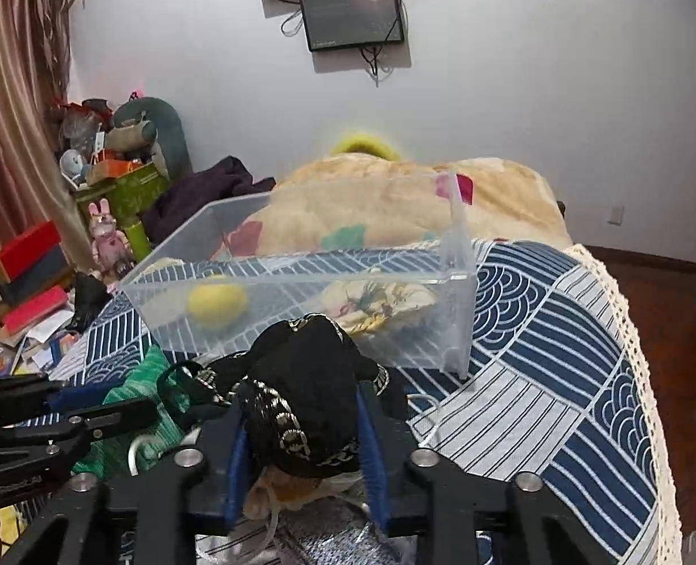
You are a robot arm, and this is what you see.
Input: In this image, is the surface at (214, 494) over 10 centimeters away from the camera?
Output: nope
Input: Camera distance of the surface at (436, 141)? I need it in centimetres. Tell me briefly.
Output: The surface at (436, 141) sits about 142.9 centimeters away.
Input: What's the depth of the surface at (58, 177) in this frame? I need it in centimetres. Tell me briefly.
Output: About 133.4 centimeters from the camera.
